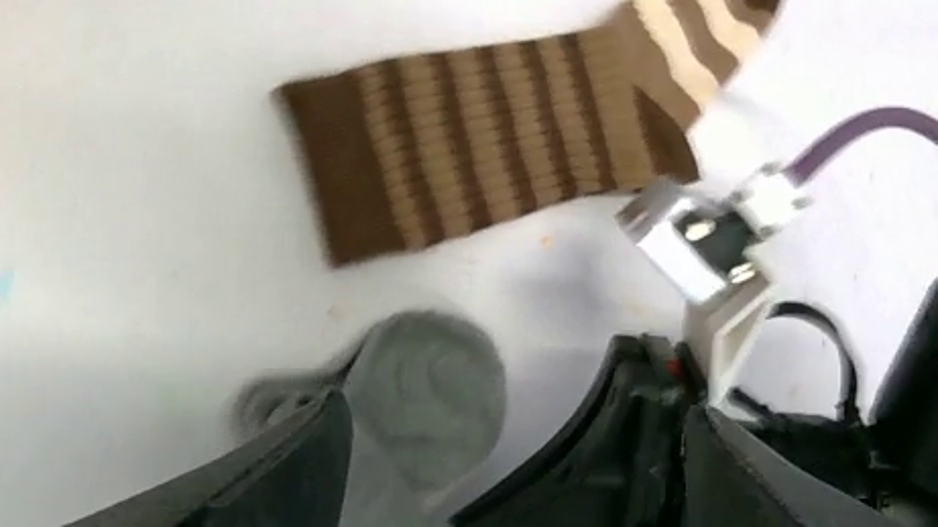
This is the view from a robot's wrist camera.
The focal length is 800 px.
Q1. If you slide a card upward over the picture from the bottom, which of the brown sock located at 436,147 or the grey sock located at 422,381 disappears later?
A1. The brown sock.

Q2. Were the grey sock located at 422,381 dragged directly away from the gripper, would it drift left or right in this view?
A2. Left.

